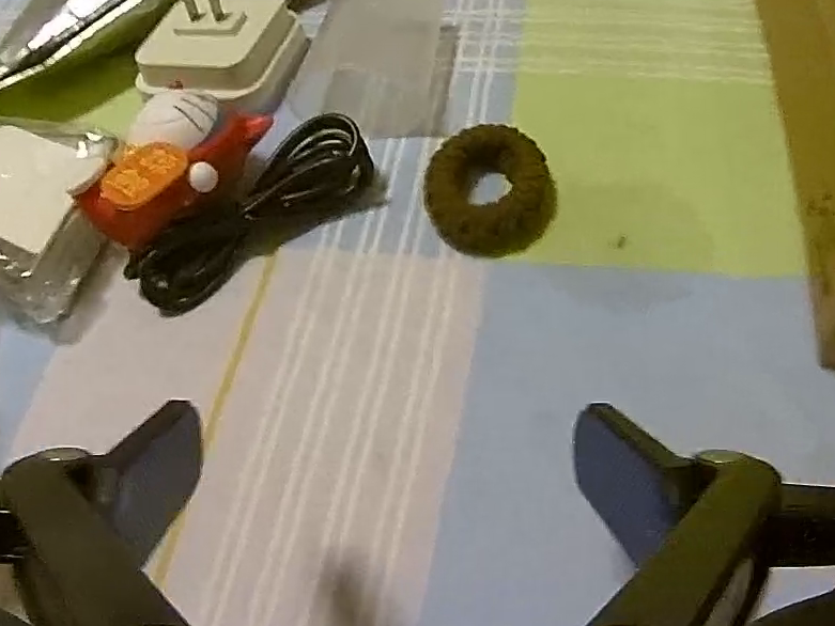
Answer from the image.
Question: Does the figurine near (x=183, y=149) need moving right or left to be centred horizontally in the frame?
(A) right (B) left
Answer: (A)

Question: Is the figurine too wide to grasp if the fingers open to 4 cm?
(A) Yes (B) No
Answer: (A)

